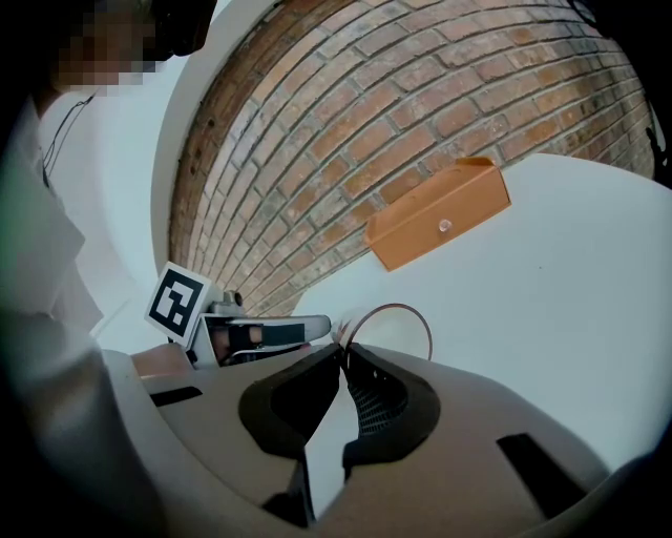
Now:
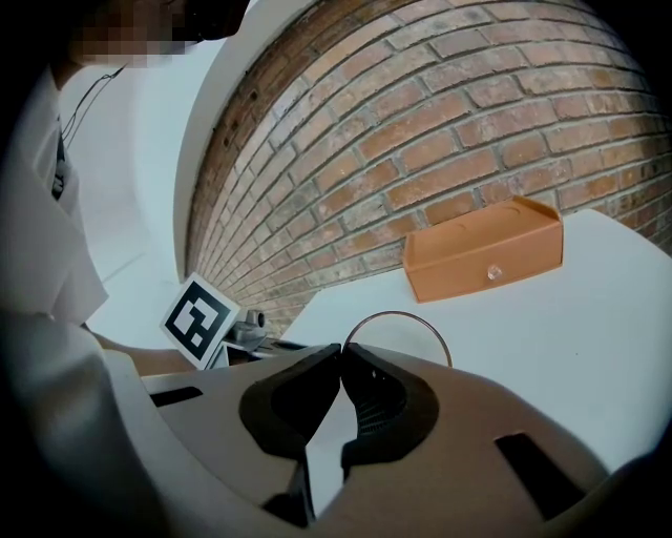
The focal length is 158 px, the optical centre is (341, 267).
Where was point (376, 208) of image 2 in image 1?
[337, 201]
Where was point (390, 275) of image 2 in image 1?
[364, 259]
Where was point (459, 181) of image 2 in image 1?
[403, 159]
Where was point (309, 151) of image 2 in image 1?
[268, 164]
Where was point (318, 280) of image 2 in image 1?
[302, 281]
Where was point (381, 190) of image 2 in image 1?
[338, 184]
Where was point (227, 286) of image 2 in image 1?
hidden
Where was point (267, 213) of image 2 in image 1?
[242, 229]
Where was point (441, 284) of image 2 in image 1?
[402, 248]
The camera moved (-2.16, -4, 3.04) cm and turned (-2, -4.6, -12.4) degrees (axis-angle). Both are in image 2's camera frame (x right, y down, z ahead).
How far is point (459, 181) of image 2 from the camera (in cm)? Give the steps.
Match in image 1: (403, 159)
Lens distortion: too large to triangulate
Depth by eye: about 23.8 cm
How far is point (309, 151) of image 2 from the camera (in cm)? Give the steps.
Match in image 1: (268, 164)
Lens distortion: too large to triangulate
Depth by eye: about 32.5 cm
